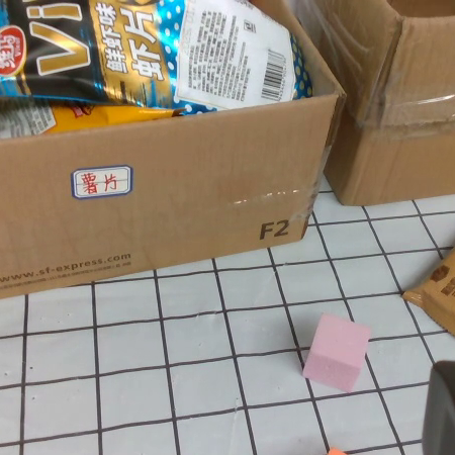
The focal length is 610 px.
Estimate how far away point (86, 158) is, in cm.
36.8
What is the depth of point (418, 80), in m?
0.434
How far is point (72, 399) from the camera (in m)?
0.401
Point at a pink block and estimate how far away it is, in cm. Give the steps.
Location: (338, 351)
Edges: (327, 384), (348, 321)
Span in pixels = sqrt((348 - 327)^2 + (384 - 321)^2) = 66 px
Actual span: about 4.6 cm
Distance from the camera = focal length * actual span / span in pixels = 610 * 4.6 / 66 = 42.5 cm
